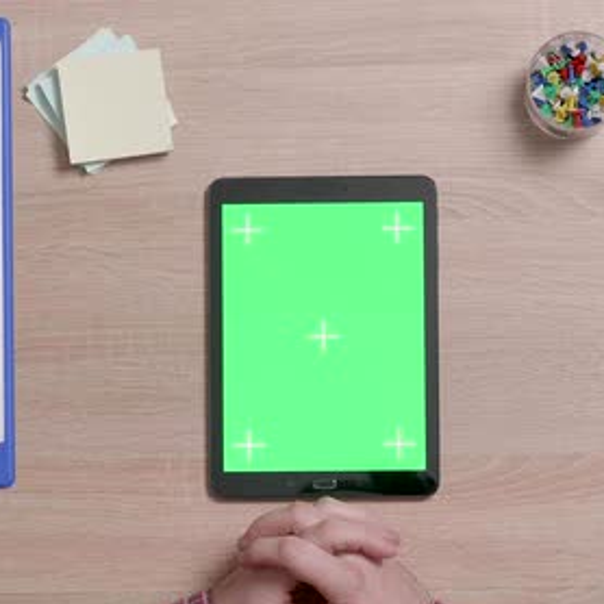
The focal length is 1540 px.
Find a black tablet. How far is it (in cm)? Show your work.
Location: (322, 337)
Endpoints: (322, 179), (322, 492)
Span in the image = 492 − 179 = 313 px
True span ≈ 23.0 cm
Distance = focal length × true span ÷ span in the image = 1540 × 23.0 ÷ 313 = 113.2 cm
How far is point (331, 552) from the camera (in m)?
1.072
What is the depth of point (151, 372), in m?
1.146
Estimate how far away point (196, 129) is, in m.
1.146
